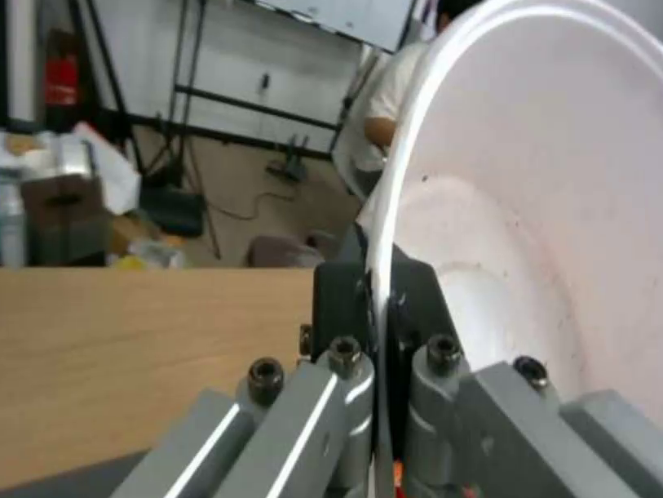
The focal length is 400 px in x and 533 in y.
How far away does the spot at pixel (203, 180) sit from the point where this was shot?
~2.605m
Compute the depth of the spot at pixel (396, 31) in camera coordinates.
~3.191m
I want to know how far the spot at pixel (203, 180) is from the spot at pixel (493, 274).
~2.582m
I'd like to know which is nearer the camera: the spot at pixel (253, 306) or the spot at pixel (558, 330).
the spot at pixel (558, 330)
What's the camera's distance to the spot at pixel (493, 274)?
~0.223m
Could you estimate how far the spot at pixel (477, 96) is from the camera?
~0.188m
